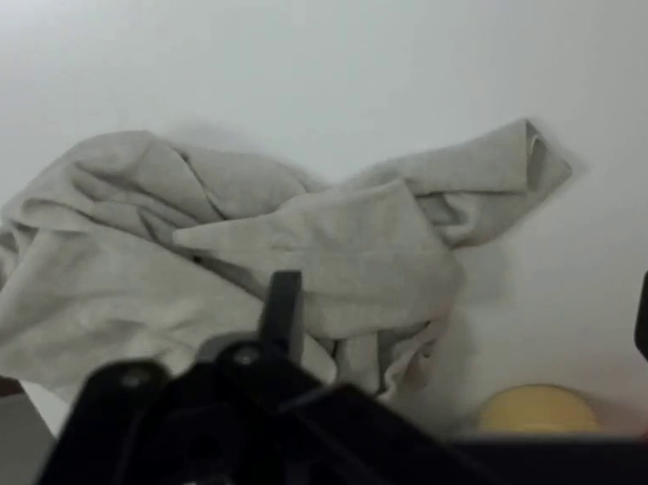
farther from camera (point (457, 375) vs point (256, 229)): Point (457, 375)
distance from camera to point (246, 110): 42 centimeters
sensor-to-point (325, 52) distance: 40 centimeters
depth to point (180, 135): 44 centimeters
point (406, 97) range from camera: 40 centimeters
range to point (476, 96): 39 centimeters
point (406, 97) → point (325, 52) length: 6 centimeters
